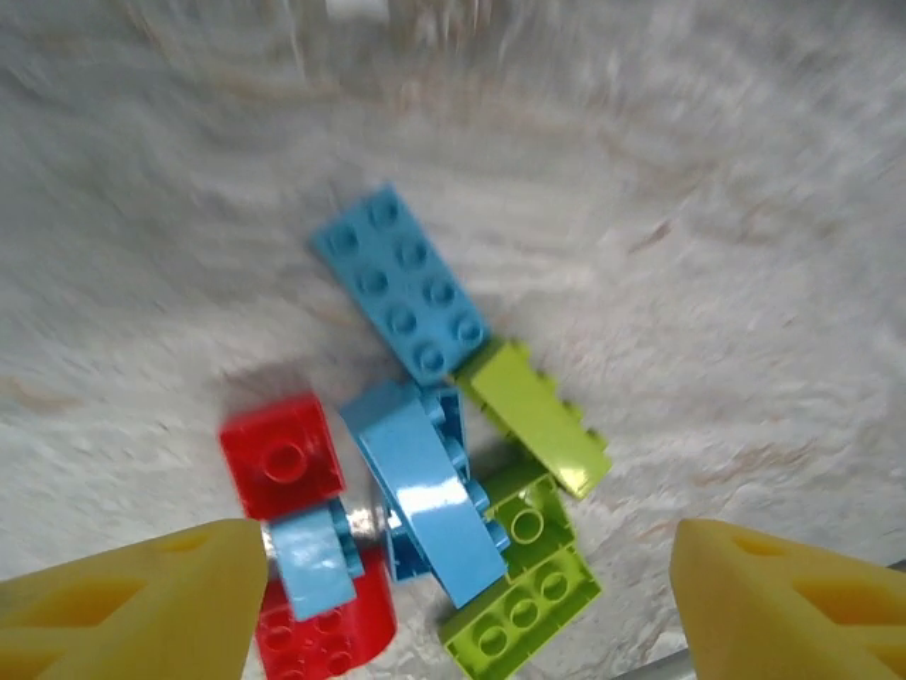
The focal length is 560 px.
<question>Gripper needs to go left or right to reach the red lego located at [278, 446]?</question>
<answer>Easy: left.</answer>
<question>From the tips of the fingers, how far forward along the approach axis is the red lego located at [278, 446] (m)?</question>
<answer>Approx. 0.072 meters.</answer>
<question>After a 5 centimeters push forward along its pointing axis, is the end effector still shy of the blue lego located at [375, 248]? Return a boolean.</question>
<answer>True</answer>
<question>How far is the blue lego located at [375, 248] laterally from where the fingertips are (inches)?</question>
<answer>About 1.2 inches left.</answer>
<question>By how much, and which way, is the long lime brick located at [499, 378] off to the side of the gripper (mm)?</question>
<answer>Best guess: 11 millimeters right.</answer>
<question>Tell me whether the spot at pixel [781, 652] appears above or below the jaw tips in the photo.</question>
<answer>In the photo, the spot at pixel [781, 652] is below the jaw tips.</answer>
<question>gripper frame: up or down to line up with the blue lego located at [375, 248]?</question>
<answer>Shift up.</answer>
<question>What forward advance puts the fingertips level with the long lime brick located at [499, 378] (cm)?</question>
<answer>9.3 centimeters.</answer>
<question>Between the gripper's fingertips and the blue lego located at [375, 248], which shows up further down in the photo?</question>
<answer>In the photo, the gripper's fingertips appear further down.</answer>
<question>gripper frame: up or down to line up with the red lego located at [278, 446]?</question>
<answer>It's down in the gripper's frame.</answer>
